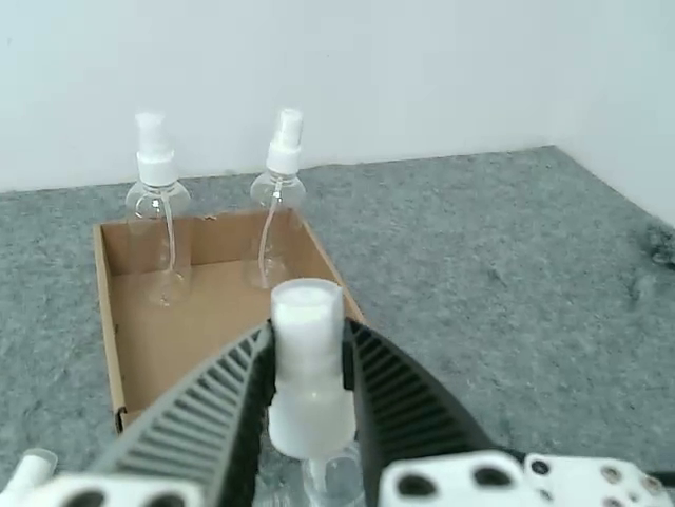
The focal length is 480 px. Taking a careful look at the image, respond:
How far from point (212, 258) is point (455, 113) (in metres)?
0.41

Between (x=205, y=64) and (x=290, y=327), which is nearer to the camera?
(x=290, y=327)

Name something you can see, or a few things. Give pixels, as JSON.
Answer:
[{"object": "cardboard box", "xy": [109, 318]}]

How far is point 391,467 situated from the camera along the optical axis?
0.07 m

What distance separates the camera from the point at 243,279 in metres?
0.49

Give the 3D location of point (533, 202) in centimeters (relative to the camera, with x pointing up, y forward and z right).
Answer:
(6.4, 63.6, 26.9)

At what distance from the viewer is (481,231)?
22.78 inches

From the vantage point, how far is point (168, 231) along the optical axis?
41.9 centimetres

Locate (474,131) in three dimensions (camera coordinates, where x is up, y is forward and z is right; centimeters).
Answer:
(17.9, 72.5, 21.8)

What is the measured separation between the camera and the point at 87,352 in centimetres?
40.8

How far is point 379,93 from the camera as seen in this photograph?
624 mm

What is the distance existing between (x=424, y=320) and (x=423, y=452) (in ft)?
1.33

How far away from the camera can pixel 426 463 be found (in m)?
0.08

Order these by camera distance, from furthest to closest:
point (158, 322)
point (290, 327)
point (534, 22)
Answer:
point (534, 22) → point (158, 322) → point (290, 327)

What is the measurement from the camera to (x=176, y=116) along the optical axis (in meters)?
0.55

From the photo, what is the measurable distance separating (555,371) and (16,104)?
59.3 centimetres

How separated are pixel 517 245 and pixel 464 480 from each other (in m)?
0.55

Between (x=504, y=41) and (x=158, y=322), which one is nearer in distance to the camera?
(x=158, y=322)
